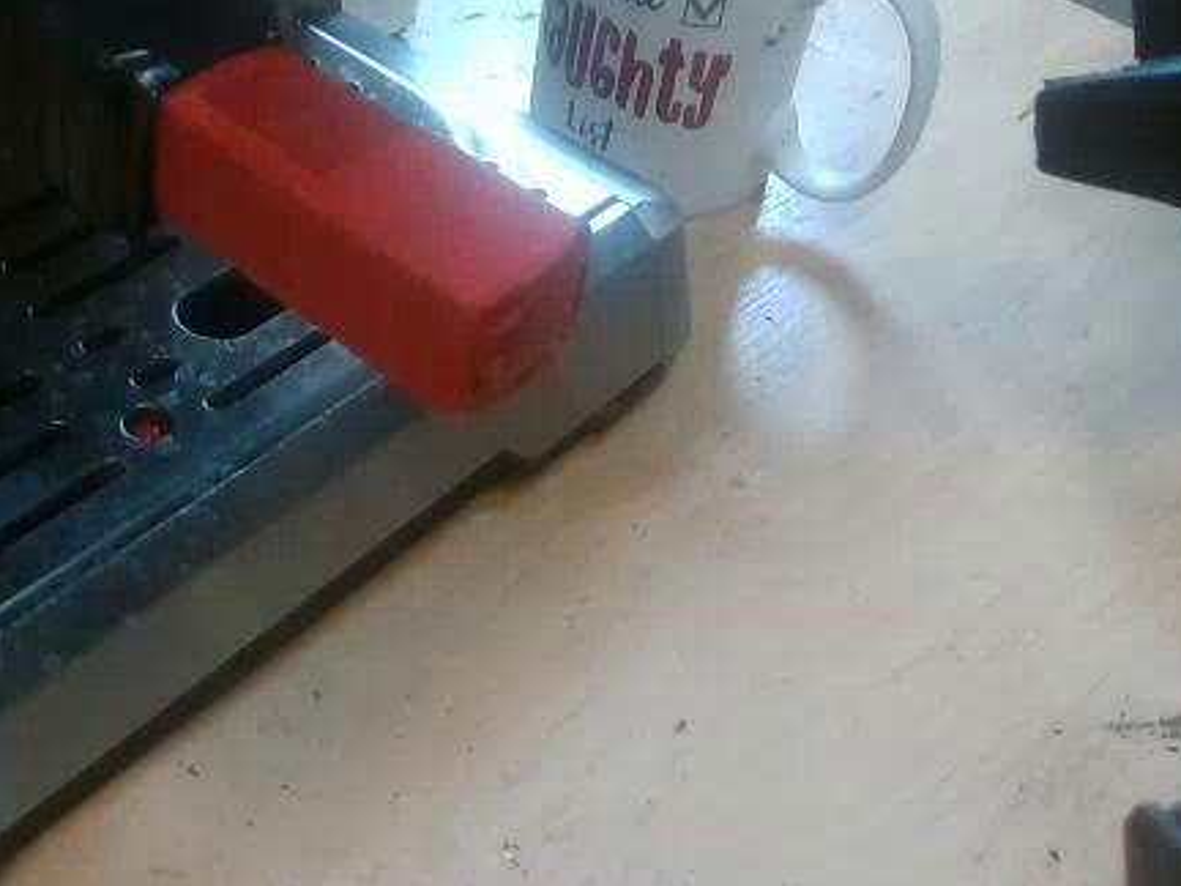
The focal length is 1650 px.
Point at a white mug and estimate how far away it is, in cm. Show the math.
Location: (695, 28)
Edge pixels: (542, 38), (936, 38)
Size in the image = 936 - 542 = 394 px
Real size ≈ 11.2 cm
Depth = focal length × real size / size in the image = 1650 × 11.2 / 394 = 46.9 cm
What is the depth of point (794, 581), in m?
0.405
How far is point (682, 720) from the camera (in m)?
0.372
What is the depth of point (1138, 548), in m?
0.429
